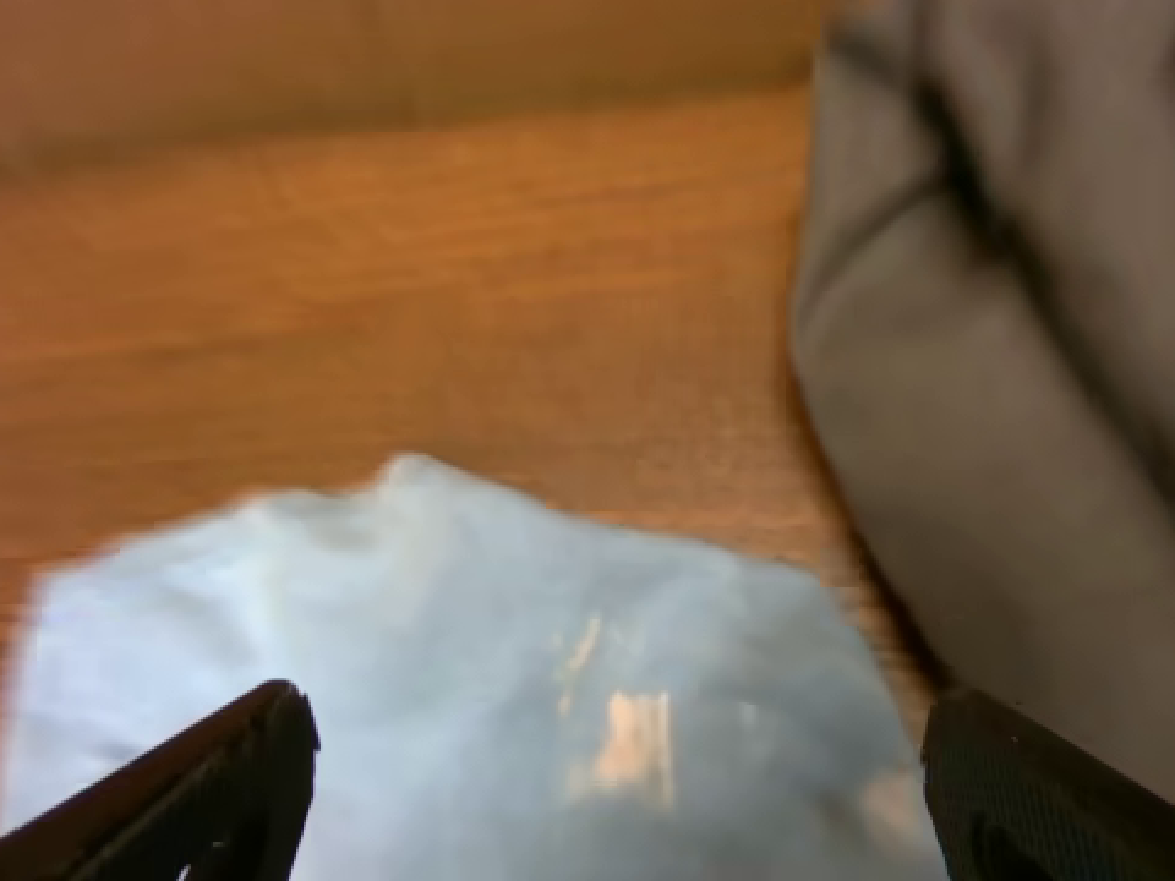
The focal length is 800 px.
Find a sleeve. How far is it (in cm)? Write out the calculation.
Position in the image: (454, 639)
Endpoints: (6, 666), (880, 666)
Size in pixels = 880 - 6 = 874 px
Real size ≈ 21.0 cm
Distance = focal length * real size / size in pixels = 800 * 21.0 / 874 = 19.2 cm
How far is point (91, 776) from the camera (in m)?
0.183
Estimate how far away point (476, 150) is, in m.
0.249
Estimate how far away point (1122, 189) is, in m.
0.118
